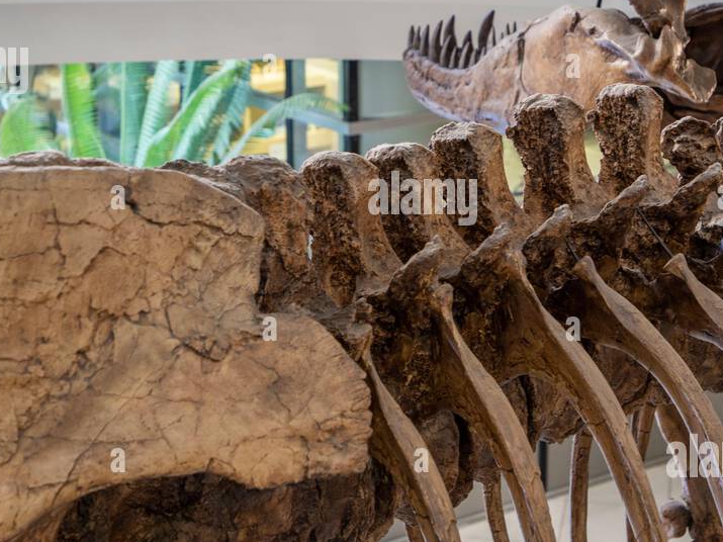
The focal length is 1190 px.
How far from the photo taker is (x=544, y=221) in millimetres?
2280

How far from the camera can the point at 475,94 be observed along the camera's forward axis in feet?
12.5

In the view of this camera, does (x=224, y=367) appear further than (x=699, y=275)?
No

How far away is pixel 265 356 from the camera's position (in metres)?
1.80

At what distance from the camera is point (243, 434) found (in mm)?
1734

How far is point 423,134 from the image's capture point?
29.4ft

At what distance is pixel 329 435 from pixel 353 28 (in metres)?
5.70

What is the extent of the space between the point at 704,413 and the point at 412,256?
1.92ft

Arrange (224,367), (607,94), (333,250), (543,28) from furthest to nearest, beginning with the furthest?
(543,28)
(607,94)
(333,250)
(224,367)

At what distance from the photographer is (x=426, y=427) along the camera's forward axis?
6.95ft

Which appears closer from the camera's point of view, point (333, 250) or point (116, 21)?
point (333, 250)

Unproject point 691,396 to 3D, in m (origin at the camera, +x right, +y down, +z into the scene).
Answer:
(0.58, 0.22, 2.08)

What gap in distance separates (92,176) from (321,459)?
527 millimetres

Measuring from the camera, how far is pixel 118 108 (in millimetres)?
10493

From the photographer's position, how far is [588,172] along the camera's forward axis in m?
2.42

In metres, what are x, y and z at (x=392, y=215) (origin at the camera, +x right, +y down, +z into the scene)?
(0.06, -0.10, 2.15)

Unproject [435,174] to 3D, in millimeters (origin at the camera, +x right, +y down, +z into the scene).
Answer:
(136, -177, 2184)

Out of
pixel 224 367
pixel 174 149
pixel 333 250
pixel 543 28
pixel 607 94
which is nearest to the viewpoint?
pixel 224 367

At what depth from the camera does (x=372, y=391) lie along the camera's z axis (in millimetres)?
1885

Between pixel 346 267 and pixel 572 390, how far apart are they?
17.5 inches

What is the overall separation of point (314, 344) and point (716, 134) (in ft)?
4.16

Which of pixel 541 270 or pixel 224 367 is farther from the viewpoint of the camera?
pixel 541 270

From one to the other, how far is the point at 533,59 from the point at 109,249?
2.20m
